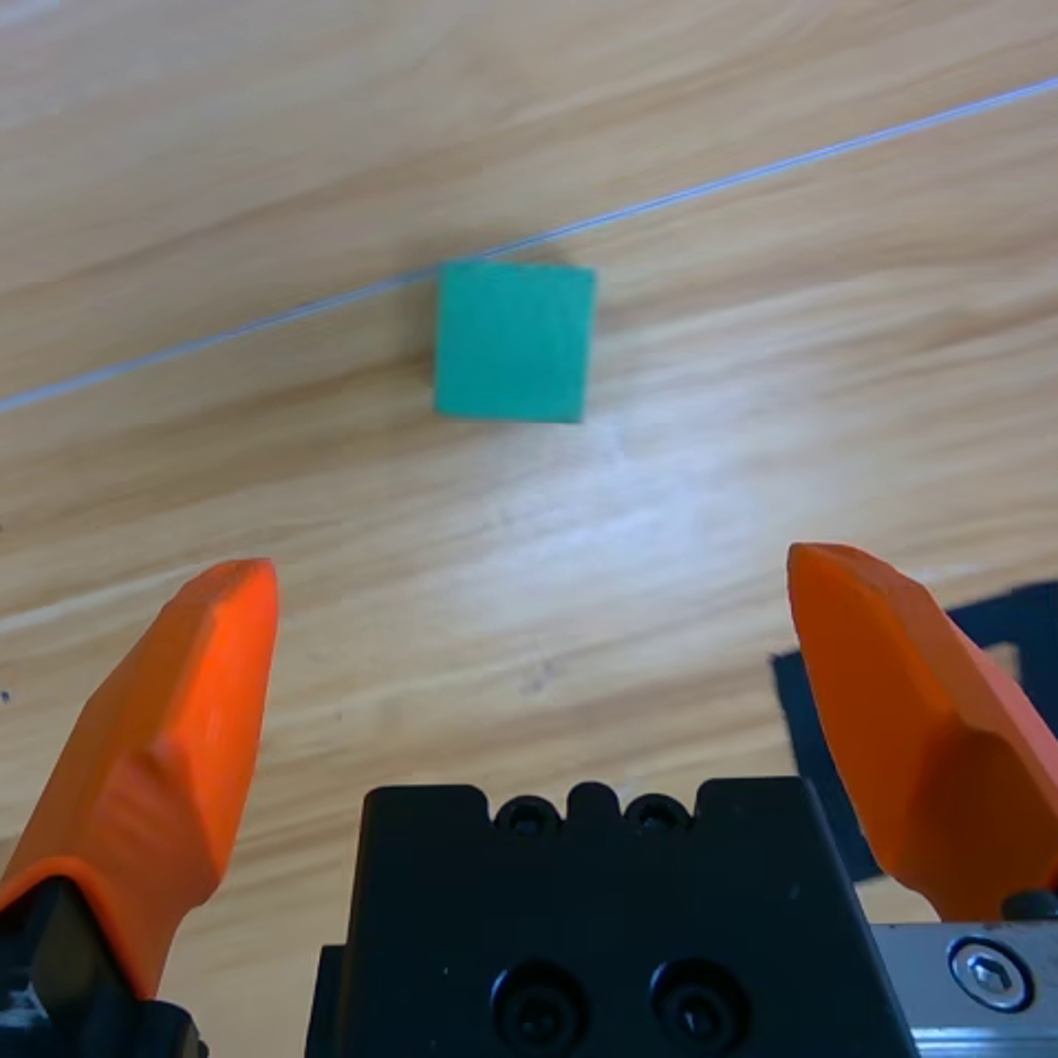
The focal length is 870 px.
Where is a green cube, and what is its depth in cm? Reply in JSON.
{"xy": [514, 320], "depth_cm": 22.3}
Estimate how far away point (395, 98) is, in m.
0.244
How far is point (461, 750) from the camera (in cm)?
30.5
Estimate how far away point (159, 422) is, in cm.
27.0
